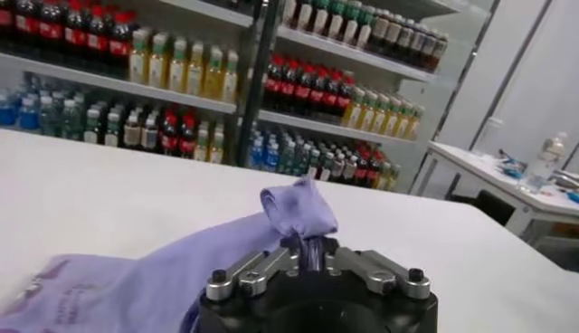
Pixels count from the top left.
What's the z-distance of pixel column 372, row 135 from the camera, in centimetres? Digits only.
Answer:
150.6
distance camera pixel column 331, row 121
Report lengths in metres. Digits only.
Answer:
1.475
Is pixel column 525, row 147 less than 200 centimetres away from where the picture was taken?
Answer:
No
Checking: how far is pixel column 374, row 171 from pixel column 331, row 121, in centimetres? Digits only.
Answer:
38.4
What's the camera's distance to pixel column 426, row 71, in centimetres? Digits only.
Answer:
151.0
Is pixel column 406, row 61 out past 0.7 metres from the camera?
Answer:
Yes
